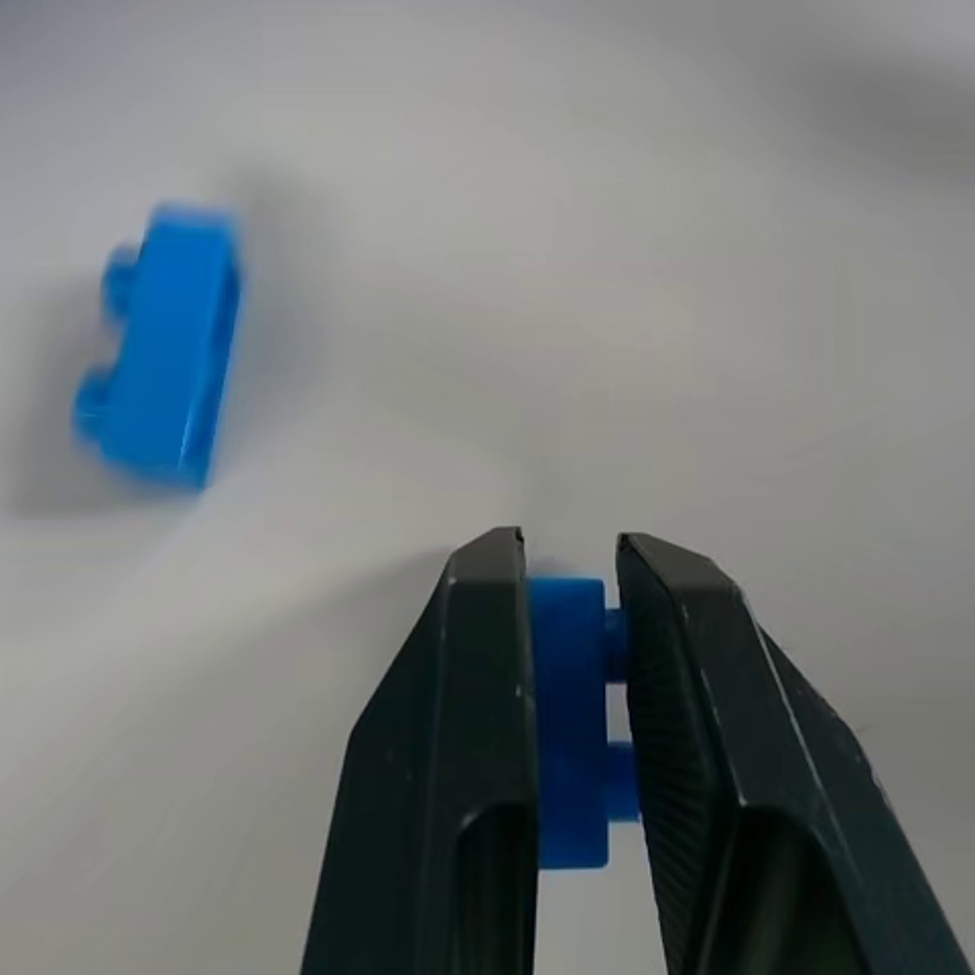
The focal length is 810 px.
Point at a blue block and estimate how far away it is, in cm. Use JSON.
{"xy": [575, 716], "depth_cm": 8.8}
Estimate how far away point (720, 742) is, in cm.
6.2
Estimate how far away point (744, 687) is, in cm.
6.6
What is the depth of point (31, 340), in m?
0.11
